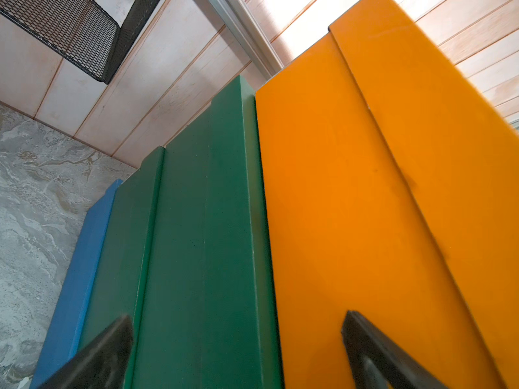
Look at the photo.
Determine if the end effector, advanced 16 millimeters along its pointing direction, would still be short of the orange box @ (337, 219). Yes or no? Yes.
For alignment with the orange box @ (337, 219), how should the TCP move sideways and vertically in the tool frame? Right: 52 millimeters, then up: 26 millimeters.
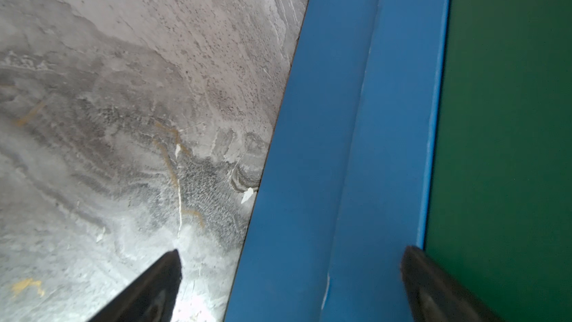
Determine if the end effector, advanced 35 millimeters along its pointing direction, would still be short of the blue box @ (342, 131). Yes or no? Yes.
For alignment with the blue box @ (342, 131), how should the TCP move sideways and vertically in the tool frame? Right: 32 millimeters, then up: 21 millimeters.
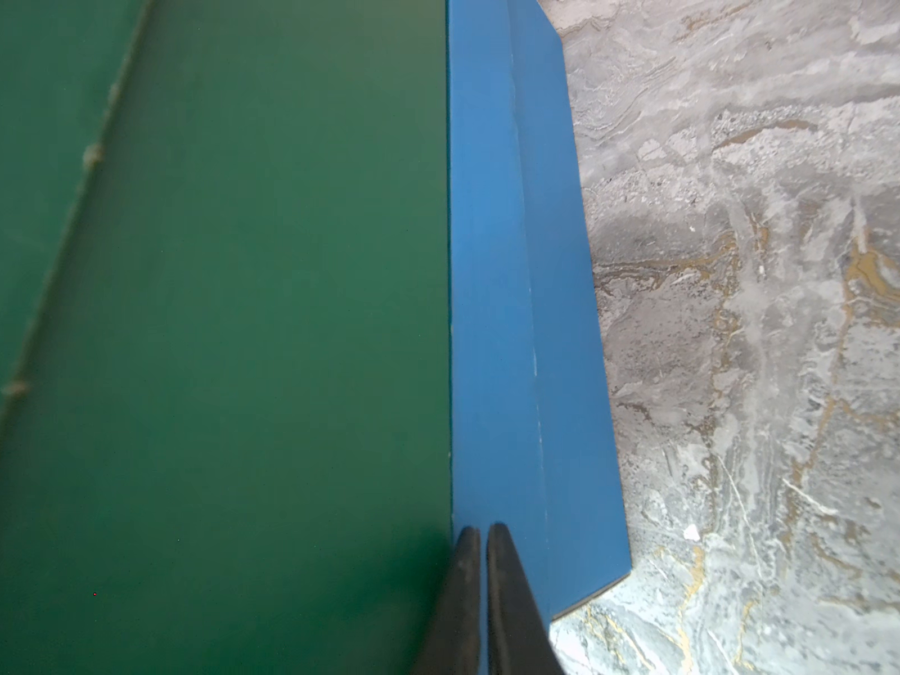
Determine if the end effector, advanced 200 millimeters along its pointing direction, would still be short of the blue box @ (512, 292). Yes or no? No.
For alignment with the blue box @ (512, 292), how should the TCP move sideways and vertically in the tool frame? Right: 8 millimeters, then up: 37 millimeters.
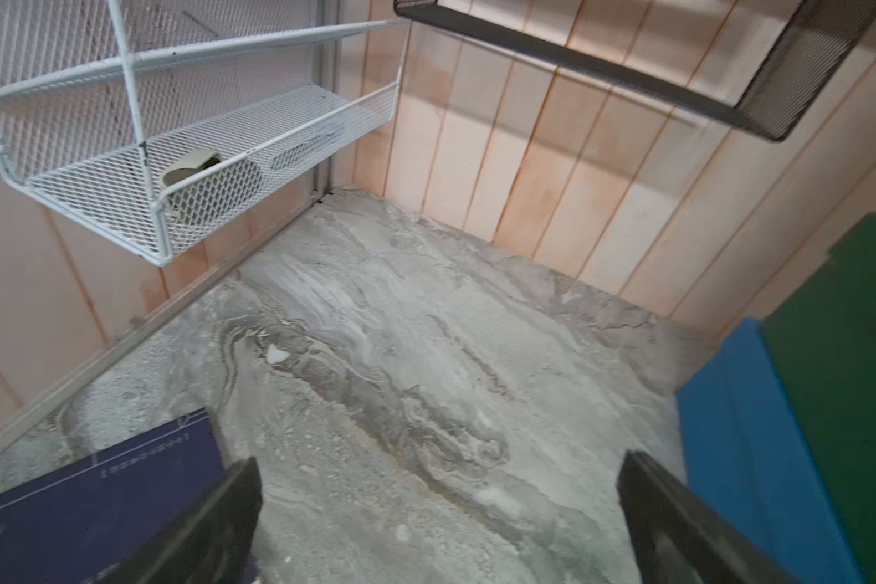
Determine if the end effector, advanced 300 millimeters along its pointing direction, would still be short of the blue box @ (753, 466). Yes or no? No.
